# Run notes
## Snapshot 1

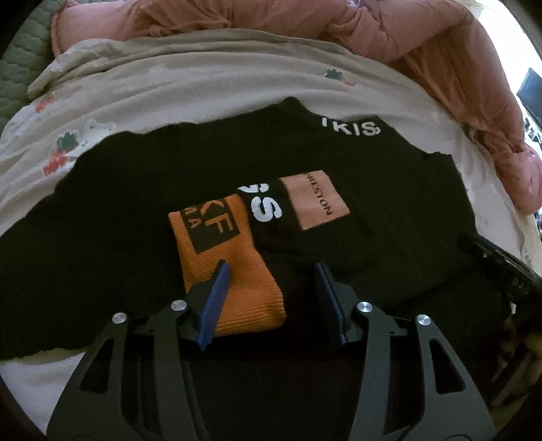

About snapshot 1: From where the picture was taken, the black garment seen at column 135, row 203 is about 0.118m away.
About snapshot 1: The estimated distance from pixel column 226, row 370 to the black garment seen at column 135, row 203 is 0.115m.
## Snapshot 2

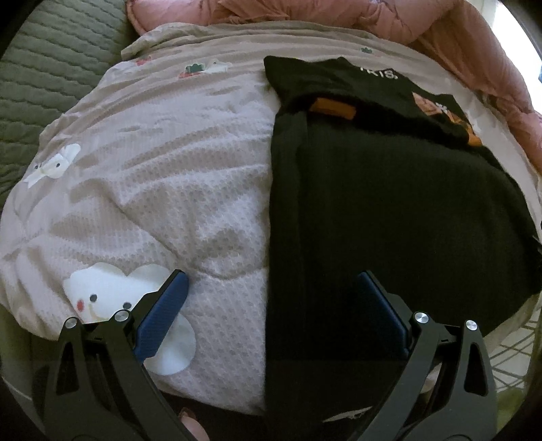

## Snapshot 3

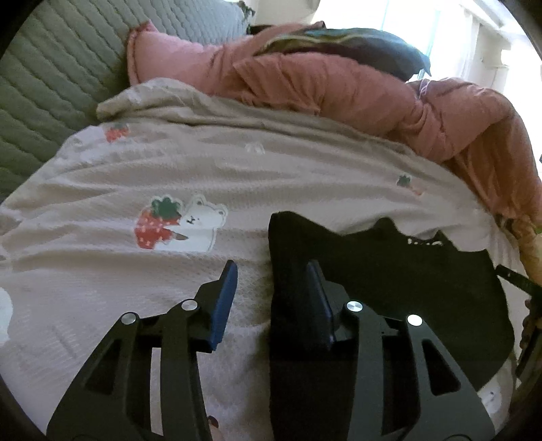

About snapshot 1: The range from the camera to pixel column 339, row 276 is 0.121m.
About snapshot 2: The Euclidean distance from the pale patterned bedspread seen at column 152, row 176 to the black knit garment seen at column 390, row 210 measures 0.172m.
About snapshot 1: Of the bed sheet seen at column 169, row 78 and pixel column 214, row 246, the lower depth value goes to pixel column 214, row 246.
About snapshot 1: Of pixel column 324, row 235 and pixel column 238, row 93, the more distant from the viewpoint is pixel column 238, row 93.
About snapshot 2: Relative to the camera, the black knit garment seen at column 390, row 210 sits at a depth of 0.127m.
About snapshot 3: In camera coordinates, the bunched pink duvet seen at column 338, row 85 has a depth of 0.360m.
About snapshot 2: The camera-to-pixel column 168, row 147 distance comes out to 0.160m.
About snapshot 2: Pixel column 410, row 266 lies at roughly 0.110m from the camera.
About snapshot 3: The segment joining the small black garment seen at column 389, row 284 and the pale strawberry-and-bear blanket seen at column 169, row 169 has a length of 0.289m.
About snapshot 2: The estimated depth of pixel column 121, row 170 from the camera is 0.154m.
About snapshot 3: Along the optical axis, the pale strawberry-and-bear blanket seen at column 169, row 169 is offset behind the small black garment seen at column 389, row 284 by 0.058m.
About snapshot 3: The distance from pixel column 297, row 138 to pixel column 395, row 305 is 0.327m.
